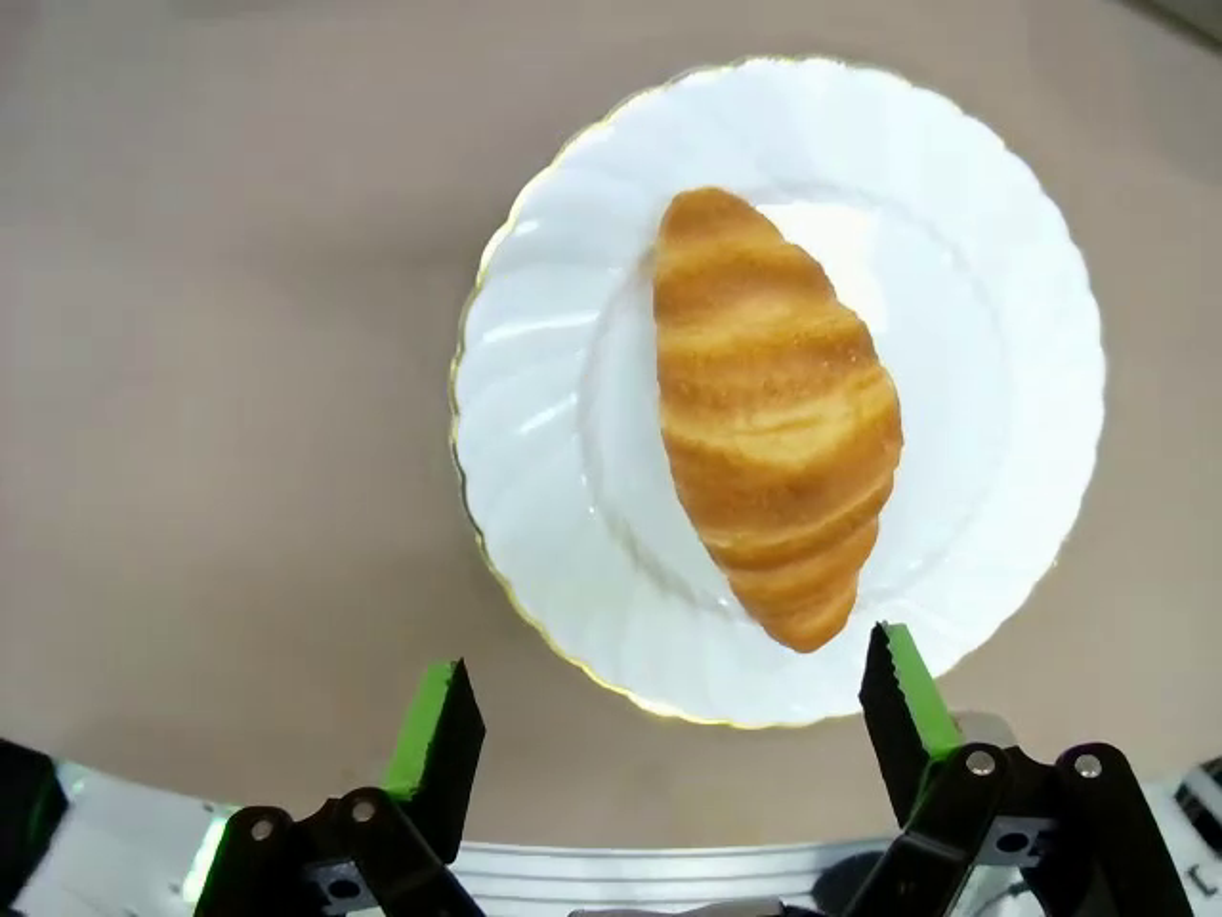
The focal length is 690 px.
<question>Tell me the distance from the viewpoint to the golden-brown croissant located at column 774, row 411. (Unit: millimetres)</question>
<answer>roughly 173mm</answer>
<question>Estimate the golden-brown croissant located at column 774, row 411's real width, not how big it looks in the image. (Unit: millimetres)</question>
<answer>roughly 69mm</answer>
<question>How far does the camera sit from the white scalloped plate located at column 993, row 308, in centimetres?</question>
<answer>roughly 20.2cm</answer>
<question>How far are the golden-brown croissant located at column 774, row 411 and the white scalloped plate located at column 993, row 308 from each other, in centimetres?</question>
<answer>roughly 9.8cm</answer>
